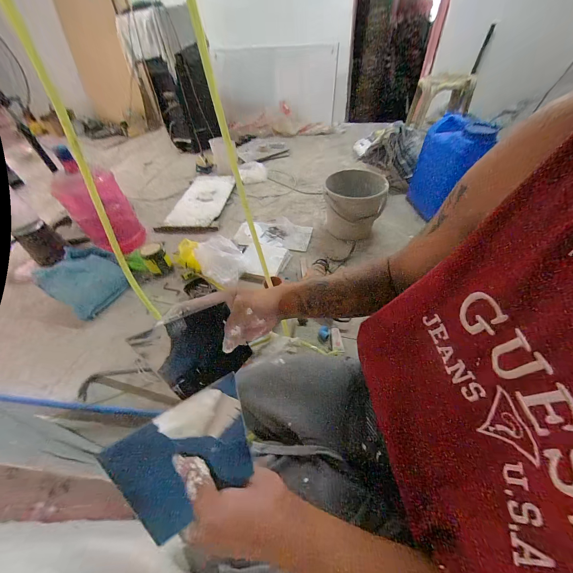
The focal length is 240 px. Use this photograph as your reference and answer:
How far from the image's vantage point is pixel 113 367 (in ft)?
2.676

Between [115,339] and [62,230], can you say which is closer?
[115,339]

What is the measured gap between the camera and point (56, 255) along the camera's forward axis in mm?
1214

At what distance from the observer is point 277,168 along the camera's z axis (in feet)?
5.658

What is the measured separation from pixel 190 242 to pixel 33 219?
0.704 m

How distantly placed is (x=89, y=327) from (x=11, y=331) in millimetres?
293

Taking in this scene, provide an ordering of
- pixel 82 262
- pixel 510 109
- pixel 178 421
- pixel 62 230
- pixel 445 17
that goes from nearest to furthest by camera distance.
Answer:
pixel 178 421 < pixel 82 262 < pixel 62 230 < pixel 445 17 < pixel 510 109

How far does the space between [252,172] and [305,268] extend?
0.910 metres

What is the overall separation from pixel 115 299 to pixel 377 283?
3.529ft

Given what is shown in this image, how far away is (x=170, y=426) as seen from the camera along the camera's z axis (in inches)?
9.33

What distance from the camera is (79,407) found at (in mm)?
736

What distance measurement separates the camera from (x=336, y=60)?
2176 mm

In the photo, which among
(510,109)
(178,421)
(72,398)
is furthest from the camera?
(510,109)

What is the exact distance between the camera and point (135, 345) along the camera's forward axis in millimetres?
232

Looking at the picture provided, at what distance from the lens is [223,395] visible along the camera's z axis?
0.266 m

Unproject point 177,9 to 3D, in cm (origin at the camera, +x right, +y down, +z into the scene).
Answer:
(-54.7, -138.4, 122.1)

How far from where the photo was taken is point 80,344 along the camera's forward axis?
0.903 m

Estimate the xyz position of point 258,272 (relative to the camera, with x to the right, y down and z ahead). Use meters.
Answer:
(-0.122, -0.060, 1.051)

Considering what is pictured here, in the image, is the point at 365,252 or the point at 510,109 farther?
the point at 510,109

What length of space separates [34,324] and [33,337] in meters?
0.068

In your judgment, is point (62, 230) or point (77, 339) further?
point (62, 230)

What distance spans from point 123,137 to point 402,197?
7.648 feet

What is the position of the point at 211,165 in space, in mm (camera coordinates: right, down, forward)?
(-543, -877, 1771)
